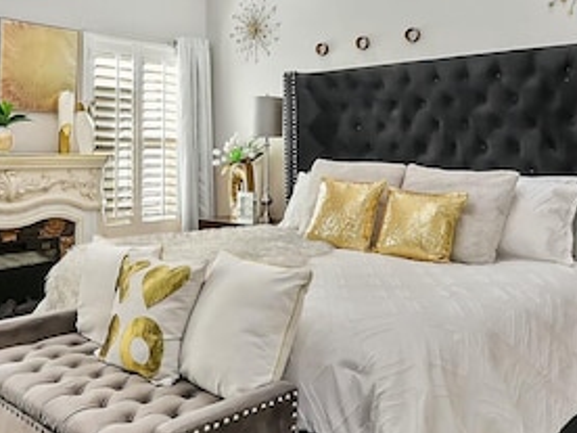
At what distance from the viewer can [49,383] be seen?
217cm

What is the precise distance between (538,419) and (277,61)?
11.3ft

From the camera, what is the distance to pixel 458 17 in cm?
406

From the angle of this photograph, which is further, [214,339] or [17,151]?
[17,151]

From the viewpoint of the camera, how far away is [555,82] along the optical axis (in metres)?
3.59

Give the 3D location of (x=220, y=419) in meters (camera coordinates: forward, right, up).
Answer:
(1.75, -0.19, -0.52)

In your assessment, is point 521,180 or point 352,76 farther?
point 352,76

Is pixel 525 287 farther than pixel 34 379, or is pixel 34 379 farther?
pixel 525 287

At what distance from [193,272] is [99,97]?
2921 millimetres

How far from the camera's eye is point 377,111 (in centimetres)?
427

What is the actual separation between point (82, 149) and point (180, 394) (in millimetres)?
2790

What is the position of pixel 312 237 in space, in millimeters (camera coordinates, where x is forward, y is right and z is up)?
(3593, 116, -101)

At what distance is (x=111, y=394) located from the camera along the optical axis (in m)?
2.07

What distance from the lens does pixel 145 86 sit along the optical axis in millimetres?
5004

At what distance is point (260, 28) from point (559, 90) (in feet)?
7.95

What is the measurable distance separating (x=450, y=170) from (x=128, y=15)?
2.72 m

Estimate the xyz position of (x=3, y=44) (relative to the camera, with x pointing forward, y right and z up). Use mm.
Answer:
(4018, -1906, 1141)

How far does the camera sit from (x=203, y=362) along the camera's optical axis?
2059mm

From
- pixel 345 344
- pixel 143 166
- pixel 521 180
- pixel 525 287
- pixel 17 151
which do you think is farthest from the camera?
pixel 143 166

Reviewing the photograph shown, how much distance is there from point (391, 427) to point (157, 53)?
3.98 m

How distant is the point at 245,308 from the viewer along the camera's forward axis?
202 centimetres

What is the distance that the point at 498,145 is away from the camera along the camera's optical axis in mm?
3801

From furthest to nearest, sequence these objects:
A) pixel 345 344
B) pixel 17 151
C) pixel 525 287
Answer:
pixel 17 151 → pixel 525 287 → pixel 345 344
